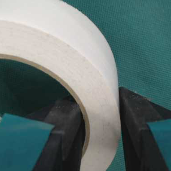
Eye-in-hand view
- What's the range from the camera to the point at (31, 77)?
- About 182 millimeters
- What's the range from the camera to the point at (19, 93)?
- About 185 millimeters
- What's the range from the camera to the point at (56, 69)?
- About 111 millimeters
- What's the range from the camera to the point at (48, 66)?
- About 111 millimeters
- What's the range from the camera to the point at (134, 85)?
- About 190 millimeters
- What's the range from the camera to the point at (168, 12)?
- About 179 millimeters
